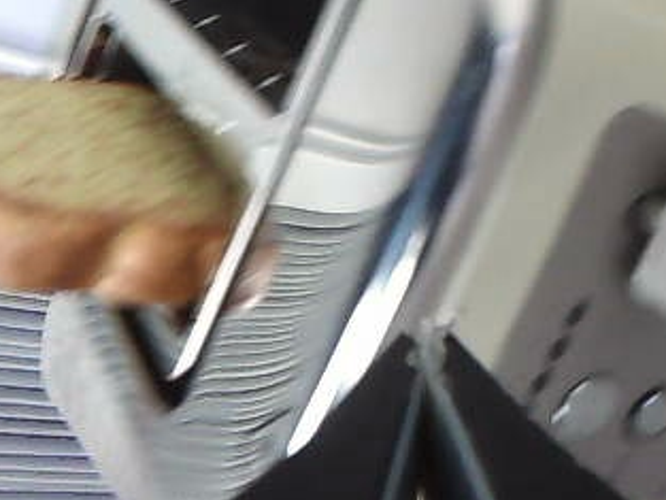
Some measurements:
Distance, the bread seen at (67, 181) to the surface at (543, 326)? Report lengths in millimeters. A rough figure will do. About 117 millimetres
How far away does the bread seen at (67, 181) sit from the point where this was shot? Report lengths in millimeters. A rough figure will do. About 229 millimetres
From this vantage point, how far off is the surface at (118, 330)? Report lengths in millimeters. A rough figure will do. About 241 millimetres
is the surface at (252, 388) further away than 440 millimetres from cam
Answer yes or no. No
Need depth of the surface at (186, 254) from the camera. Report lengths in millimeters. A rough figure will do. About 217 millimetres
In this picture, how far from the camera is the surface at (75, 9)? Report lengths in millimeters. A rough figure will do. About 333 millimetres
